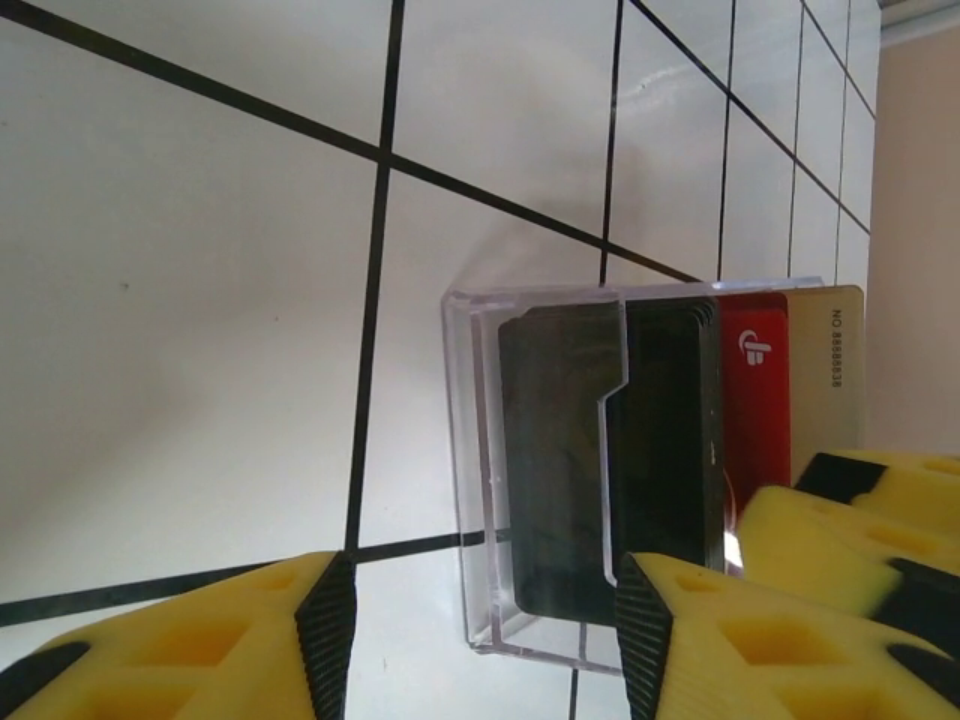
Q: Were the photo reflected across its vertical midline, where would the tan card at (825, 315) end up, right or left?
A: left
Q: Which half of the frame is the worse place to drop a tool that must not touch the tan card at (825, 315), right or left?
A: right
Q: Taking x to grow rightward, would the offset dx = x_object - x_centre for the red credit card at (755, 333) be negative or positive?
A: positive
